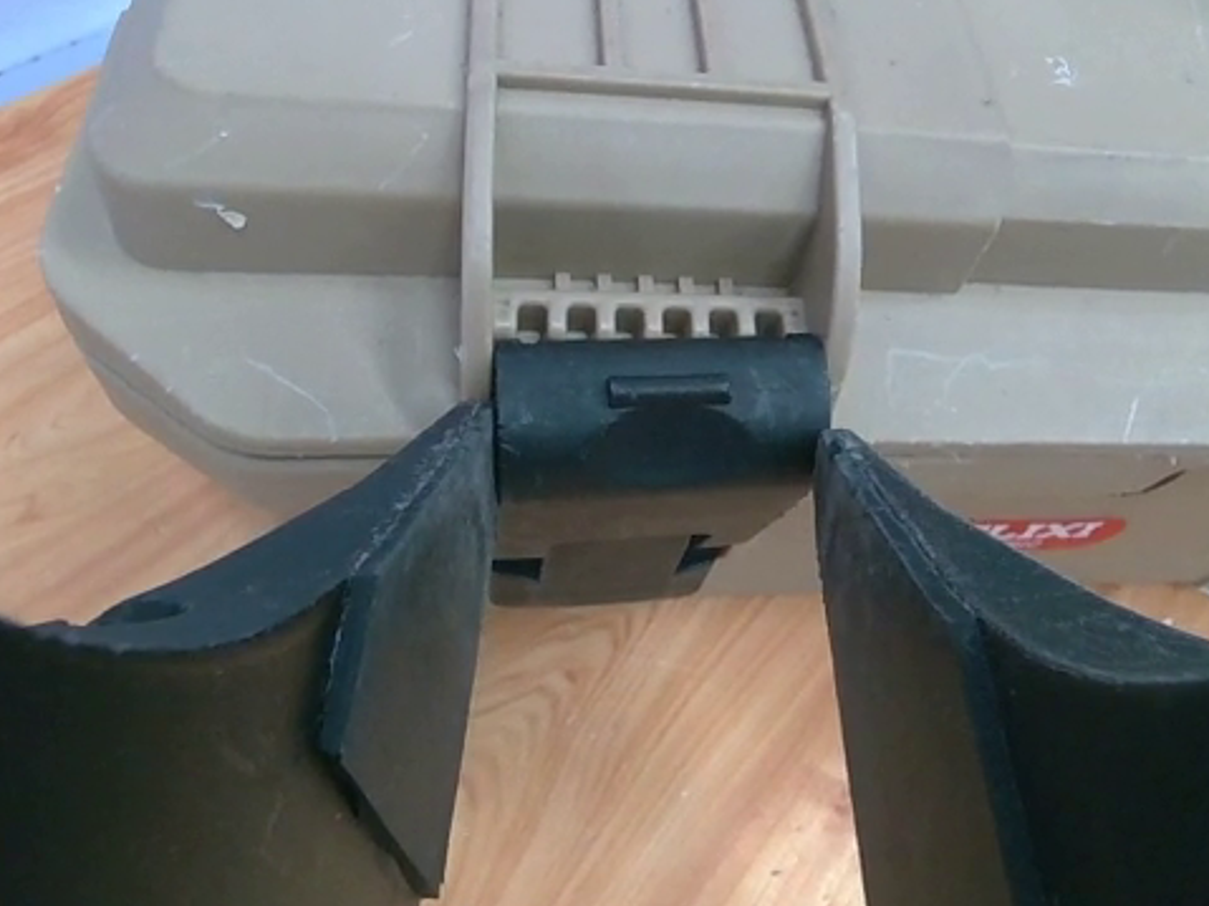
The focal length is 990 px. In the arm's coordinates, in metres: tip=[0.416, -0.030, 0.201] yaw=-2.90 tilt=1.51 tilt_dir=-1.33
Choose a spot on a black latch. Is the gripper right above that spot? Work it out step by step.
Black latch: pixel (647, 458)
Where the gripper would land: (661, 439)
Error right in the image ≈ -0.002 m
Error up in the image ≈ -0.005 m
Image right, in the arm's axes = (cos(yaw), sin(yaw)) = (cos(-2.90), sin(-2.90)) = (-0.971, -0.239)
Image up, in the arm's axes = (-sin(yaw), cos(yaw)) = (0.239, -0.971)
Move = error right × image right + error up × image up = -0.002 × (-0.971, -0.239) + (-0.005) × (0.239, -0.971) = (0.001, 0.005) m
New position = tip + move = (0.416, -0.030) + (0.001, 0.005) = (0.417, -0.025) m
Distance to move = √(0.001² + 0.005²) = 0.005 m
Lined up (within 0.02 m)? 0.005 < 0.02, so yes
